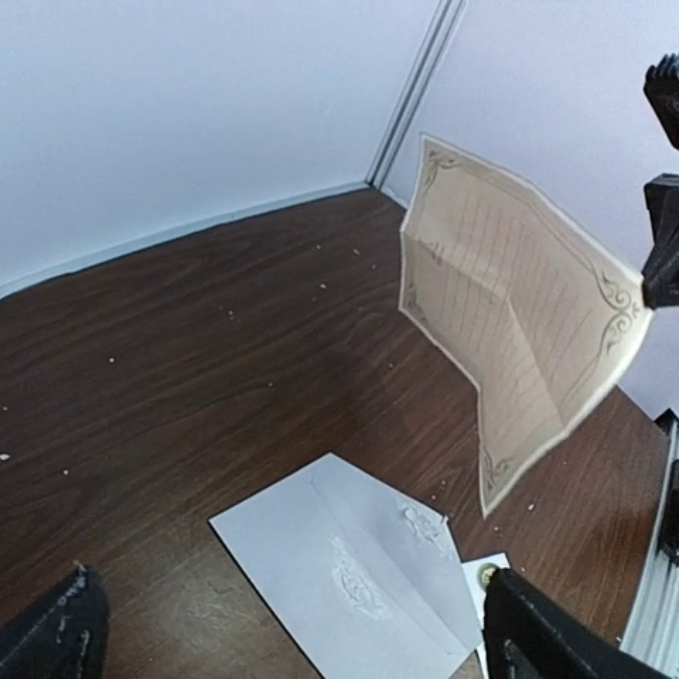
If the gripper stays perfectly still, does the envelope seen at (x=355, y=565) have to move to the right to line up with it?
no
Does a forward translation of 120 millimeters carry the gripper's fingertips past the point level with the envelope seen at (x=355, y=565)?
no
